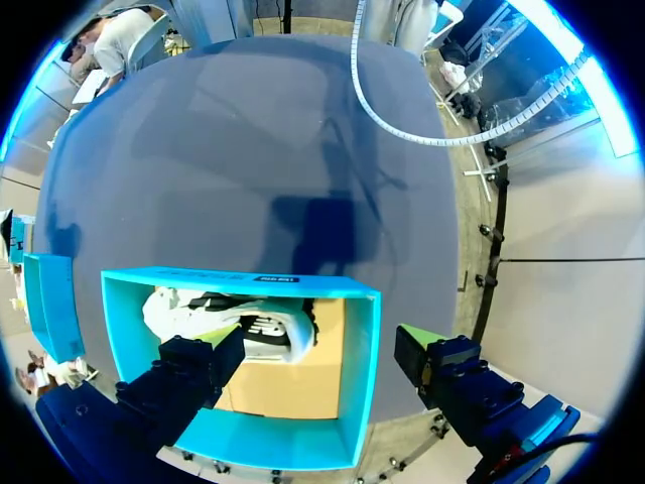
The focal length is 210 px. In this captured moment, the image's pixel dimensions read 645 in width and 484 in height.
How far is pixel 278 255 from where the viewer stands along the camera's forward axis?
339 millimetres

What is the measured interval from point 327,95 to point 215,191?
0.29 m

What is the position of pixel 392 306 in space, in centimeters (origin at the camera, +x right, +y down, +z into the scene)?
(12.7, 10.5, 35.3)

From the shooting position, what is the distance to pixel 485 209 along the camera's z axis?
127.5cm

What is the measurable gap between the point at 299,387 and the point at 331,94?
578 millimetres

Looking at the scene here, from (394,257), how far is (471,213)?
4.394 feet

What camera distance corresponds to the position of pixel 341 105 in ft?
1.19

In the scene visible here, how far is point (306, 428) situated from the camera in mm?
298

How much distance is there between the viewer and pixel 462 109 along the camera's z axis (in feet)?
4.02

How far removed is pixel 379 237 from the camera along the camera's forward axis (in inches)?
14.02

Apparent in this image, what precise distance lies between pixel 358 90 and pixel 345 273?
0.39 metres

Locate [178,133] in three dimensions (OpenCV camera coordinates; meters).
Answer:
(-0.301, -0.239, 0.331)

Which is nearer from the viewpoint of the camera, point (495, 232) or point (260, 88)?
point (260, 88)

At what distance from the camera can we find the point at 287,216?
344 mm

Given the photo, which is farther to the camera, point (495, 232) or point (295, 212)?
point (495, 232)

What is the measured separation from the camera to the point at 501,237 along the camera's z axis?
3.712ft

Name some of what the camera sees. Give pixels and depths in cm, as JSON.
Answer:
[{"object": "sneaker", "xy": [237, 318], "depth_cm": 24.6}]

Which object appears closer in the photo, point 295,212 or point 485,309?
point 295,212
